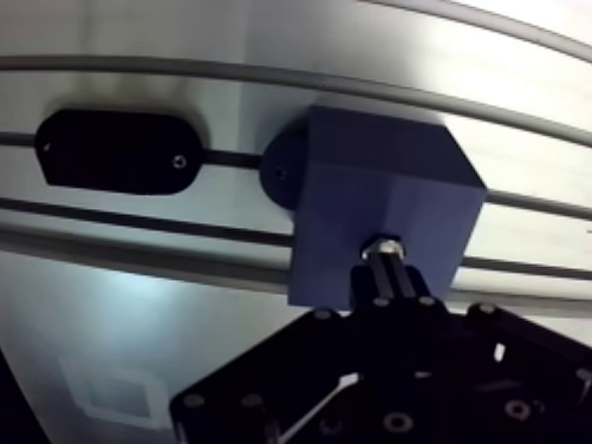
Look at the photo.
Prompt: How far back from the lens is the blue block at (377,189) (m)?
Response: 0.177

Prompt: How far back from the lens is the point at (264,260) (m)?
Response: 0.287

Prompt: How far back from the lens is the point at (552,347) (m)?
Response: 0.107

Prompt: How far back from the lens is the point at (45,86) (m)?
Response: 0.225

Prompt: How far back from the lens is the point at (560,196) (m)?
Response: 0.251

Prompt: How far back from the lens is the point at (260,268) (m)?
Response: 0.291

